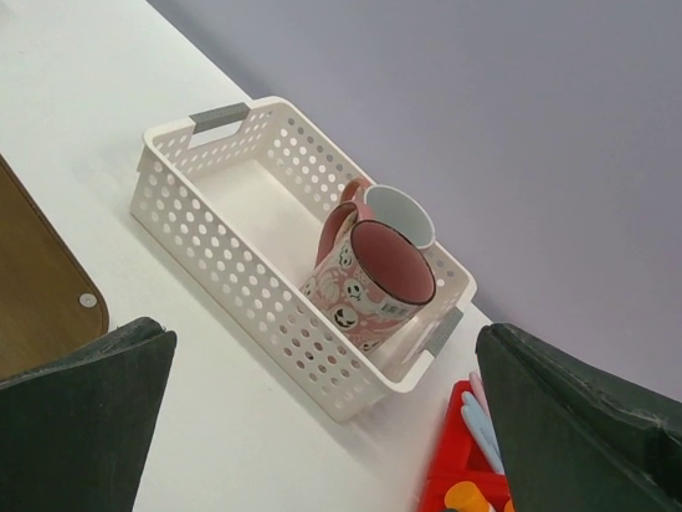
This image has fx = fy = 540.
is pixel (455, 131) more distant from the lens than pixel (159, 452)
Format: JSON
=> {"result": true}
In terms of depth, which comes first from the camera: pixel (418, 235) or pixel (424, 3)? Format: JSON
=> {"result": "pixel (418, 235)"}
Estimate the camera's range to pixel (261, 400). (in metres) Format: JSON
=> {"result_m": 0.427}
How far are pixel (418, 235) and pixel (261, 400) from each other (metres)? Format: JSON
=> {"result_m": 0.212}
What's the z-distance of pixel (353, 124) from the camera (metres)? Format: JSON
=> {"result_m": 0.692}
Estimate depth: pixel (593, 310). (in metres) Format: JSON
=> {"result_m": 0.635}
